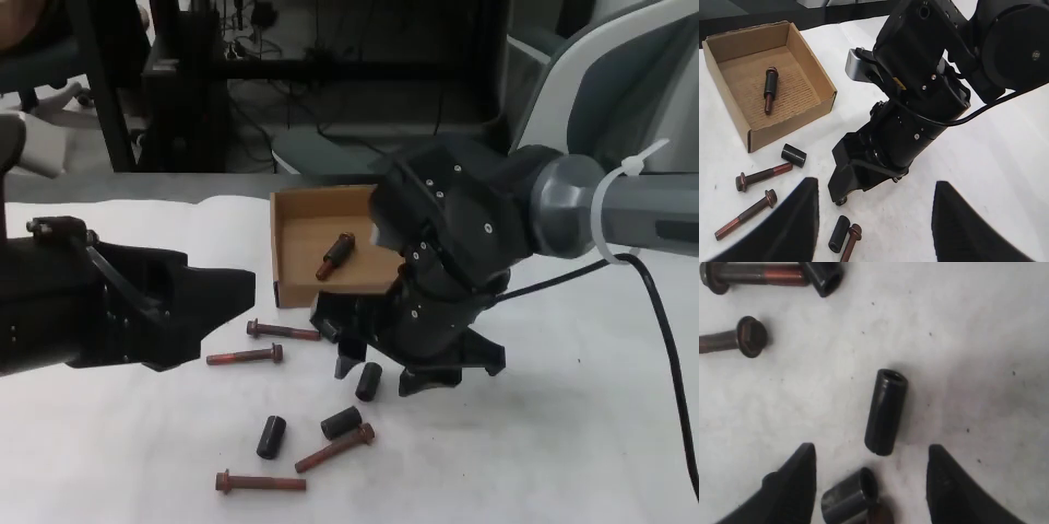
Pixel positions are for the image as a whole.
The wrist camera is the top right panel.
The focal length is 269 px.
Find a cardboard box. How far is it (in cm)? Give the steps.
Position in the image: (793, 121)
Edges: (722, 99), (812, 51)
Apparent span = √((812 - 722)² + (99 - 51)²) = 102 px
True span ≈ 14.6 cm
Distance from the camera = focal length · true span / apparent span = 269 · 14.6 / 102 = 38.5 cm
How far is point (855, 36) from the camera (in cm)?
56.4
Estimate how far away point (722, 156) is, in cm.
32.7
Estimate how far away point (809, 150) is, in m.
0.369
